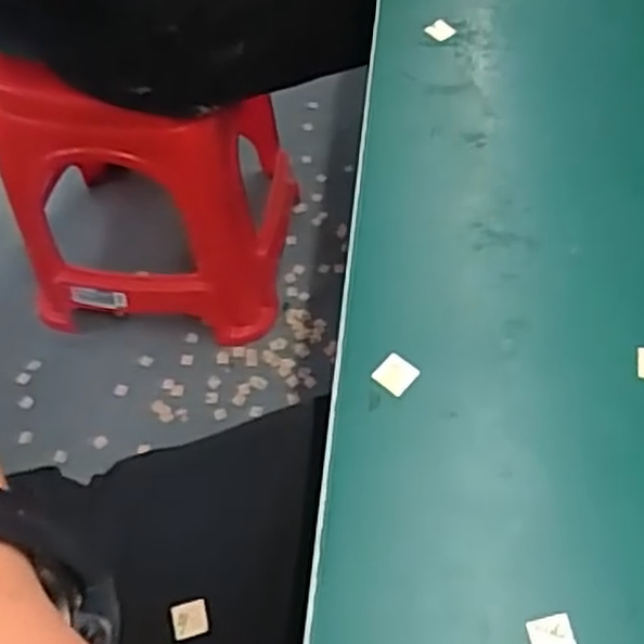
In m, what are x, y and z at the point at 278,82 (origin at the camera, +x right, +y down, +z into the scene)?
(-0.049, -0.270, 0.888)

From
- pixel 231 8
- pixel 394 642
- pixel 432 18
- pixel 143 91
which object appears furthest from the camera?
pixel 143 91

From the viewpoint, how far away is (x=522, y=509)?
0.312 metres

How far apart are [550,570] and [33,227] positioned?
927 millimetres

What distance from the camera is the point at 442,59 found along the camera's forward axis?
462 mm

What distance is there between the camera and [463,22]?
476 mm

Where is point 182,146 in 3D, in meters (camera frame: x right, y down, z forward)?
(-0.157, -0.202, 0.925)

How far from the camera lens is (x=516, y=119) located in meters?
0.428

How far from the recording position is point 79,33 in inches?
29.54

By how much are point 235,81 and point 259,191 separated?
54.0cm

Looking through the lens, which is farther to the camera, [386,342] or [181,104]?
[181,104]

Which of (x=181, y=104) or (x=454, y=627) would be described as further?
(x=181, y=104)

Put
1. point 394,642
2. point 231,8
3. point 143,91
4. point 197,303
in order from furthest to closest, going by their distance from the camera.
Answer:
point 197,303 → point 143,91 → point 231,8 → point 394,642

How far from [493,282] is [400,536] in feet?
0.419

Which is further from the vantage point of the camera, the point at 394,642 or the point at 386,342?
the point at 386,342

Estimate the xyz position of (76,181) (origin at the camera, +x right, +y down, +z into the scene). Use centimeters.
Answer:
(-39.6, -23.3, 134.7)

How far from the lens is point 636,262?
369 mm

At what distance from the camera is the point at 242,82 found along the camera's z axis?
869 millimetres

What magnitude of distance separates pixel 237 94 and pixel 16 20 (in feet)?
0.746

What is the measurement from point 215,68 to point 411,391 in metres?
0.583

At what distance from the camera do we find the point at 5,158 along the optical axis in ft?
3.275

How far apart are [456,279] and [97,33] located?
52.3 centimetres

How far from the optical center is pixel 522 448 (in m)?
0.325
